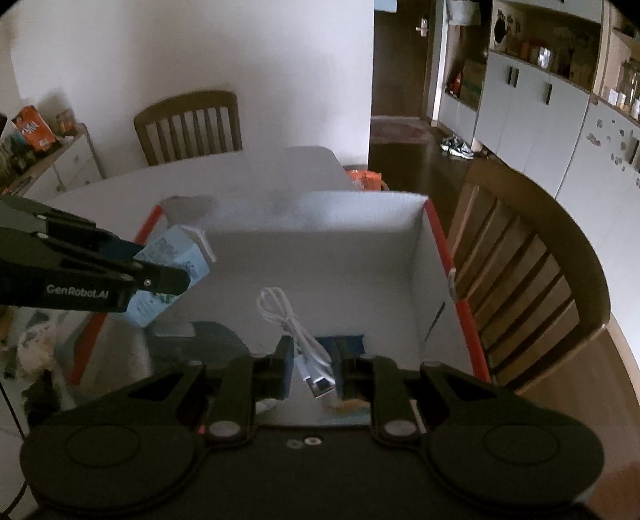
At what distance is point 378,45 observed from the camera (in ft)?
6.98

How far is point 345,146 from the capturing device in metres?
1.29

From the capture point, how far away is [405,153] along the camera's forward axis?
2.26 meters

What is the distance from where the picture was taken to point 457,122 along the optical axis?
2261mm

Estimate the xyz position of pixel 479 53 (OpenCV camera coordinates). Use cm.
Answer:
(142.2, -188.4, 173.3)

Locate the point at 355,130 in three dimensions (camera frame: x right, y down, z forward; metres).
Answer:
(0.190, -0.646, 1.231)

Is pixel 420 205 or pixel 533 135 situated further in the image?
pixel 533 135

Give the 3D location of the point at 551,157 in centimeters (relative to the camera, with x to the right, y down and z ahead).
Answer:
(146.9, -71.4, 129.0)

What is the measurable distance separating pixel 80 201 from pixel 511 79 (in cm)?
243.1

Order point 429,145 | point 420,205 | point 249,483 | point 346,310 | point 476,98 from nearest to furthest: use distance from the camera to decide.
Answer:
point 249,483 → point 420,205 → point 346,310 → point 476,98 → point 429,145

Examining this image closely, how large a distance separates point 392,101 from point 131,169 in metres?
2.51

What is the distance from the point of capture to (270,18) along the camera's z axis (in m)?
0.81

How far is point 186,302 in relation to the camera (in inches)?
12.99

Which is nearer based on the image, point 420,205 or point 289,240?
point 420,205

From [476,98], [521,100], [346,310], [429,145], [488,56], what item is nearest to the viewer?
[346,310]

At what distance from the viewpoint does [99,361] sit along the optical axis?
0.18 m

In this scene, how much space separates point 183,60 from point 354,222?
112.3cm

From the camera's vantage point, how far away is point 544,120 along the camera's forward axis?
1254 millimetres

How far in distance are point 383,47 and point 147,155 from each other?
7.768ft

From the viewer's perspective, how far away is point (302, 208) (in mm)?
289

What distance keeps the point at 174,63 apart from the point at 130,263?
1.19m

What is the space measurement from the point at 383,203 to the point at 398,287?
4.17 inches
